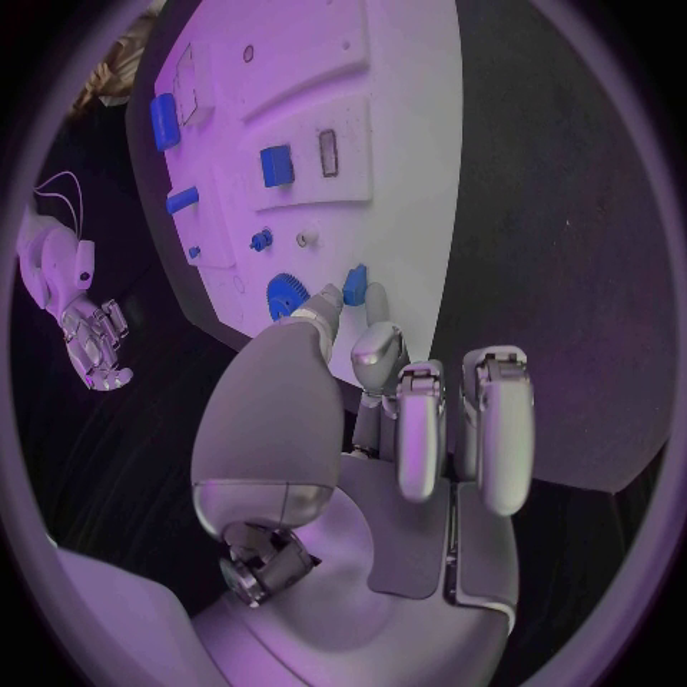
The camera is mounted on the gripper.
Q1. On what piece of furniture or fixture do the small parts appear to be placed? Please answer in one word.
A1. Table

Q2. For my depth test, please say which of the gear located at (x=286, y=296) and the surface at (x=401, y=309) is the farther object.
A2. gear located at (x=286, y=296)

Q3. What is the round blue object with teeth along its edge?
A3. It is a gear.

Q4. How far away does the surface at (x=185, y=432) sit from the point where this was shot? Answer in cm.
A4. 58.4

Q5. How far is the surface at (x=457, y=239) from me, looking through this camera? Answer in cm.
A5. 11.6

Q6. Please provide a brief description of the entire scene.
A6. A robotic hand with metallic fingers reaches over a pale surface on which several blue parts and light-coloured boards are arranged. A second robotic hand is visible on the left against a dark background. The view is circular with dark edges, and parts of it have a purple tint.

